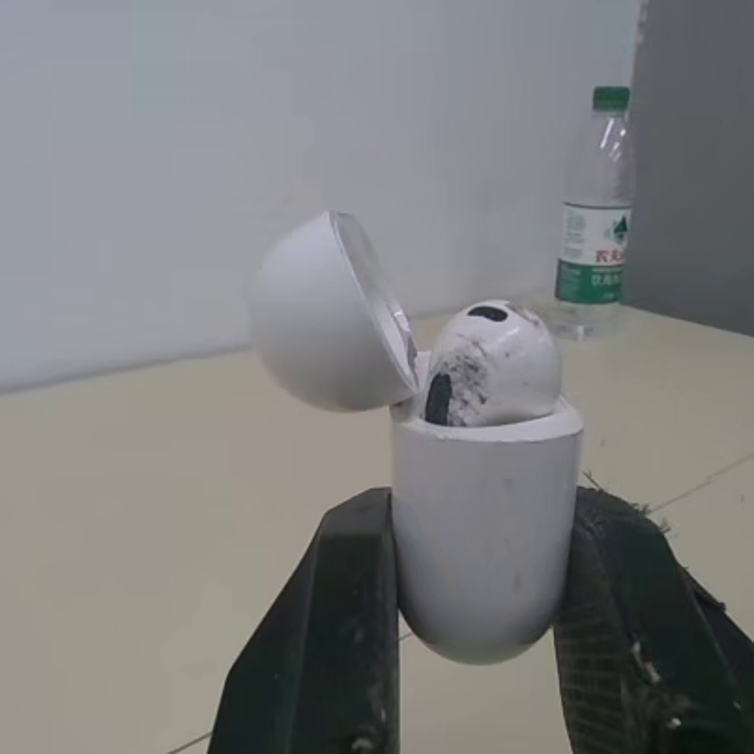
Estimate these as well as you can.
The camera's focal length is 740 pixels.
grip width for the small white plastic earbud located at column 496, row 360:
14 mm.
camera range to the small white plastic earbud located at column 496, row 360:
74 mm.
